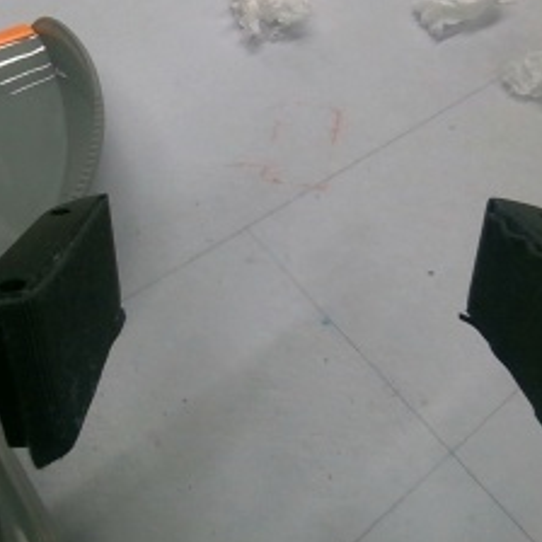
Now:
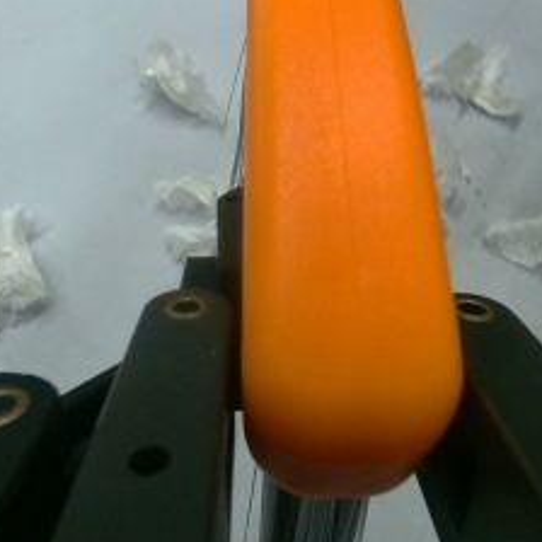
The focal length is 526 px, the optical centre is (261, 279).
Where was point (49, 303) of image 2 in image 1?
[304, 33]
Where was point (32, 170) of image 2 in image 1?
out of view
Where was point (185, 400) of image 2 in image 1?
on the gripper
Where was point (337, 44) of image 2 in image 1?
out of view
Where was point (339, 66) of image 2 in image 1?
out of view
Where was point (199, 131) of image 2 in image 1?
out of view
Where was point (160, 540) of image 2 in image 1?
on the gripper
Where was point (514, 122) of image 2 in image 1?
out of view
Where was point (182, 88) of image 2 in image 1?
out of view
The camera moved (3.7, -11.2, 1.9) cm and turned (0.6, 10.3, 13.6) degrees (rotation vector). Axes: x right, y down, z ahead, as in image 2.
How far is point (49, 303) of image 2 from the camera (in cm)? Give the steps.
Same point in image 1: (304, 33)
Lens distortion: small
Corrected for the turn = (304, 33) rotated by (-0.6, -10.3, -13.6) degrees = (151, 45)
Parallax in y = 45 - 303 = -258 px
Pixels from centre = 45 - 279 = -234 px
Depth = (focal length * move down - pixels from centre * move ahead) / parallax = (526 * (-11.2) - (-234) * 1.9) / (-258) = (-5891.2 - (-444.6)) / (-258) = -5446.6 / (-258) = 21.1 cm
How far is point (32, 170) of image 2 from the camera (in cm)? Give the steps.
Same point in image 1: out of view, so can't triangulate
Estimated depth: about 24.6 cm
